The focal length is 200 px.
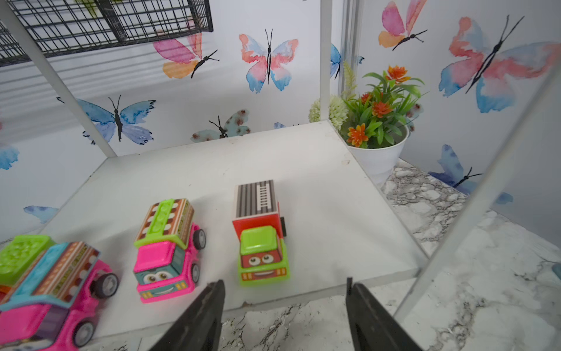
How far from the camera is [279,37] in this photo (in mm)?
437

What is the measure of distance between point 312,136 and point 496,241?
12.41 inches

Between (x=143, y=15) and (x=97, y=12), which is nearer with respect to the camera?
(x=97, y=12)

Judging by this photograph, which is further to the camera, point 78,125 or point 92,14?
point 78,125

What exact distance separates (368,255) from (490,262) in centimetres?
28.0

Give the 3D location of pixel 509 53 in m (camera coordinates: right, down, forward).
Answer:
(0.333, -0.174, 0.290)

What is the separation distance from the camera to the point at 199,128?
457 millimetres

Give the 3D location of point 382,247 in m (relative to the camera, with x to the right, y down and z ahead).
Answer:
(0.064, 0.041, 0.126)

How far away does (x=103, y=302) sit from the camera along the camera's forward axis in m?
0.118

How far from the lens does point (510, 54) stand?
290mm

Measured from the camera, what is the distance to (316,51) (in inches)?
19.28

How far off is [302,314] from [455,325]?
174mm

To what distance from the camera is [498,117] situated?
32.6cm

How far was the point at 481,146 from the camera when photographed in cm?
36.0

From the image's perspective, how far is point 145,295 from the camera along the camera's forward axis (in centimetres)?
11.0

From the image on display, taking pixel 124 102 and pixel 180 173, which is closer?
pixel 180 173
